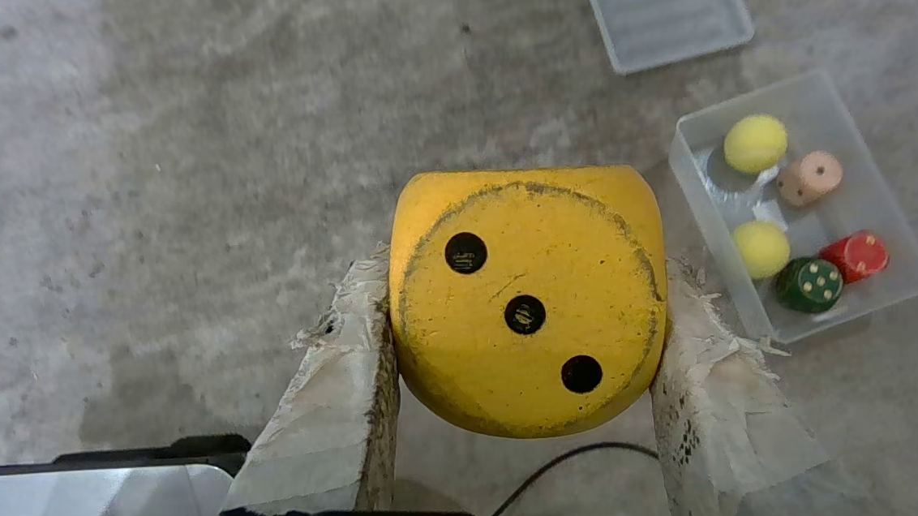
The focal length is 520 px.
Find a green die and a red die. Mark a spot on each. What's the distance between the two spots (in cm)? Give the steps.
Green die: pixel (808, 285), depth ≈ 54.5 cm
Red die: pixel (854, 255), depth ≈ 54.6 cm
Offset in the image plane ≈ 5.9 cm
Depth offset = 54.6 − 54.5 = 0.1 cm
Straight-line distance = √(offset in the image plane² + depth offset²) = √(5.9² + 0.1²) = 5.9 cm
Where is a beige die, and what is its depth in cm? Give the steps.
Pixel: (810, 178)
Edge pixels: (798, 160), (821, 197)
Apparent span = √((821 − 798)² + (197 − 160)²) = 44 px
Real span ≈ 4.8 cm
Depth = focal length × real span / apparent span = 520 × 4.8 / 44 = 56.7 cm
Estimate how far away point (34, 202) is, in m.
0.699
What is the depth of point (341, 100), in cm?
68.5
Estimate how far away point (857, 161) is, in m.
0.554
